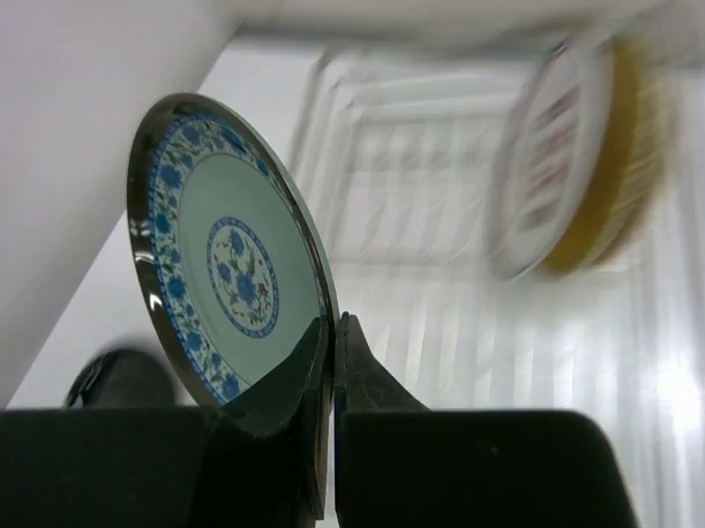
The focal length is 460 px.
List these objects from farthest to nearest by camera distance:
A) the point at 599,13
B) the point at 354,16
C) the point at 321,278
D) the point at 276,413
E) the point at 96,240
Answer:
the point at 96,240 > the point at 354,16 > the point at 599,13 > the point at 321,278 > the point at 276,413

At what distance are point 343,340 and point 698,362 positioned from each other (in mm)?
360

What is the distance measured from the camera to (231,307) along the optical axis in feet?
0.68

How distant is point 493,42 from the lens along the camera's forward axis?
0.53m

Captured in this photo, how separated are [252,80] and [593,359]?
0.55 metres

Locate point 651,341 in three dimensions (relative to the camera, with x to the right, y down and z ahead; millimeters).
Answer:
(242, 63, 365)

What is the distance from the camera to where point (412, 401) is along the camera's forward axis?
0.08m

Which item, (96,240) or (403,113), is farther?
(96,240)

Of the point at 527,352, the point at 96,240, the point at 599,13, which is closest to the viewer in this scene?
the point at 527,352

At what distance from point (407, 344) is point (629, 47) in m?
0.28

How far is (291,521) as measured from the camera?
6.2 centimetres

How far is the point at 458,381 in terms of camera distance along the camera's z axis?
1.311 ft

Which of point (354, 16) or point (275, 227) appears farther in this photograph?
point (354, 16)

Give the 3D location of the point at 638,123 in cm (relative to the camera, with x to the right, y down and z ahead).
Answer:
(16.1, -7.9, 25.4)

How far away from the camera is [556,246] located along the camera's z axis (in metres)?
0.29

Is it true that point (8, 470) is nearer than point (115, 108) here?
Yes

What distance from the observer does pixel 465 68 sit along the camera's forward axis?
53.3 centimetres

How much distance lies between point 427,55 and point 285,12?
0.21 meters

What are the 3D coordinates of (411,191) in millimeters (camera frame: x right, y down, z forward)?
(63, -77, 491)

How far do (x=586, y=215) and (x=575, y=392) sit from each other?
169 mm

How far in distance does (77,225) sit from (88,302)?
113mm

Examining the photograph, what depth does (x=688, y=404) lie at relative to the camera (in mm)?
340

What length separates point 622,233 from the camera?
11.19 inches
